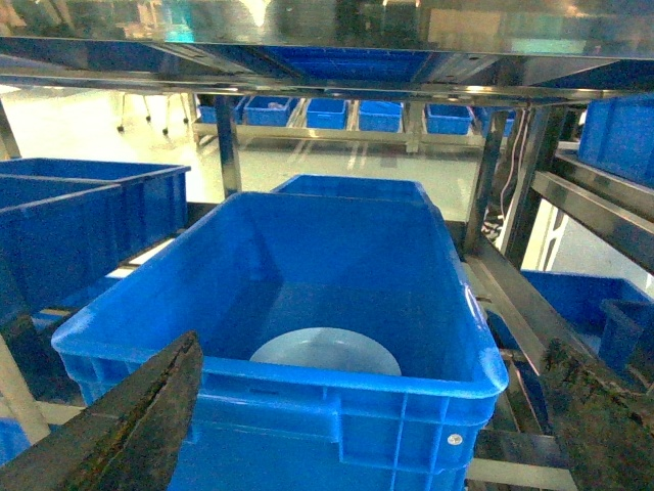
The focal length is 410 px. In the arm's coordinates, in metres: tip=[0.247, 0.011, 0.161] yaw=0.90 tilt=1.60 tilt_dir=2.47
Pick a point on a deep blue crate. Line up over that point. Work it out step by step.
Deep blue crate: pixel (429, 393)
Spot straight below the gripper: below the picture
Error right in the picture ≈ 0.049 m
Error up in the picture ≈ 0.102 m
Picture right, in the arm's axes = (cos(yaw), sin(yaw)) = (cos(0.90), sin(0.90)) = (0.622, 0.783)
Picture up, in the arm's axes = (-sin(yaw), cos(yaw)) = (-0.783, 0.622)
Move = error right × picture right + error up × picture up = 0.049 × (0.622, 0.783) + 0.102 × (-0.783, 0.622) = (-0.049, 0.102) m
Goal = tip + move = (0.247, 0.011) + (-0.049, 0.102) = (0.198, 0.113) m
Length of the move = √((-0.049)² + 0.102²) = 0.113 m
Already lined up (within 0.02 m)? 0.113 ≥ 0.02, so no
